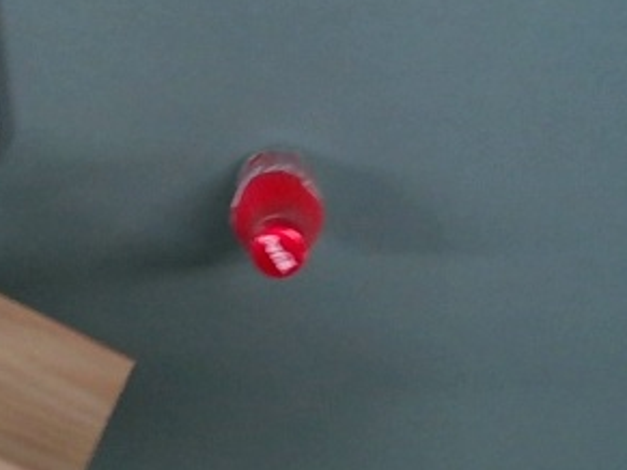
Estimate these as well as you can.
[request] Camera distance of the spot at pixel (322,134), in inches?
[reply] Approximately 22.9in.
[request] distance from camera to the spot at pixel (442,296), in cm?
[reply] Approximately 61.6cm.
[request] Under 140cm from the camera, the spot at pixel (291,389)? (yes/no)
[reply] Yes.
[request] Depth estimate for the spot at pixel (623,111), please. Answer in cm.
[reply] Approximately 59.2cm.
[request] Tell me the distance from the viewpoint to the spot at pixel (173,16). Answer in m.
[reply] Approximately 0.556m.
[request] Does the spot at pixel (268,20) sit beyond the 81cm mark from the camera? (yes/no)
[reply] No.
